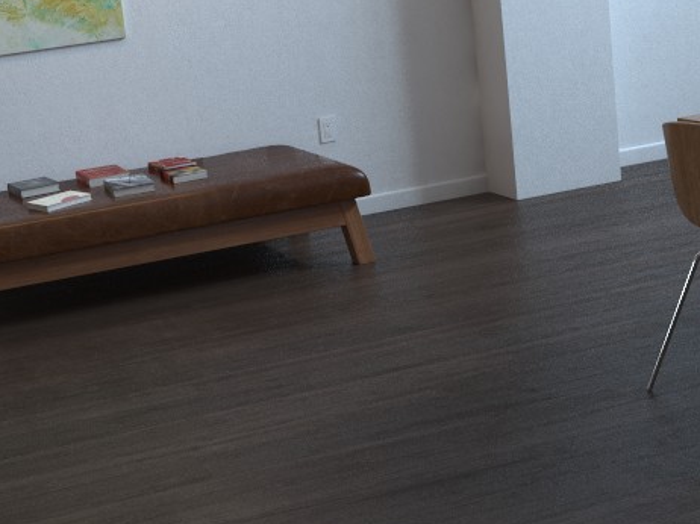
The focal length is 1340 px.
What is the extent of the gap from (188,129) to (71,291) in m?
1.03

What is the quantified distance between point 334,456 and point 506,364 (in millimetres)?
869

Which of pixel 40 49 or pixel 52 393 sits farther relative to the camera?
pixel 40 49

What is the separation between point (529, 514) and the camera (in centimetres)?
346

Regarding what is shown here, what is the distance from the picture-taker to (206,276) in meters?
5.99

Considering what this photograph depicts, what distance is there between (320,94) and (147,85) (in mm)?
891

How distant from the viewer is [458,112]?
6995 mm

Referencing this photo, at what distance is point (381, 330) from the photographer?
4.99m

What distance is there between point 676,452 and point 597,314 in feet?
4.11

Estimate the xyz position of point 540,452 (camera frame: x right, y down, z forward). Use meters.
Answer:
(0.51, 0.52, 3.82)

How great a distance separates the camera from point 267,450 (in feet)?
13.1

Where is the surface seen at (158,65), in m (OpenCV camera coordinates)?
(-0.91, -0.93, 6.32)

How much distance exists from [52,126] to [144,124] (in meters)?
0.45

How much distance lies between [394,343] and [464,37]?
8.41 ft

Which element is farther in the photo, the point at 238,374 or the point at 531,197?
the point at 531,197

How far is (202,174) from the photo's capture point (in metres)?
5.82

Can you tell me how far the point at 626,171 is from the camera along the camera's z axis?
7283mm

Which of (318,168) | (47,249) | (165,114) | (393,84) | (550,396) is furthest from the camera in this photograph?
(393,84)

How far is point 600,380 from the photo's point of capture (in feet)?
14.1

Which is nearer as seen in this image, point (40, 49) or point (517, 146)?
point (40, 49)

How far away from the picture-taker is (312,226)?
230 inches

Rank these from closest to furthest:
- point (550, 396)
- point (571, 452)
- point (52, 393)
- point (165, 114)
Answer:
point (571, 452) < point (550, 396) < point (52, 393) < point (165, 114)

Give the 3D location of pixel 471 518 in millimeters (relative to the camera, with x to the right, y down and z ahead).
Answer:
(296, 633, 3453)
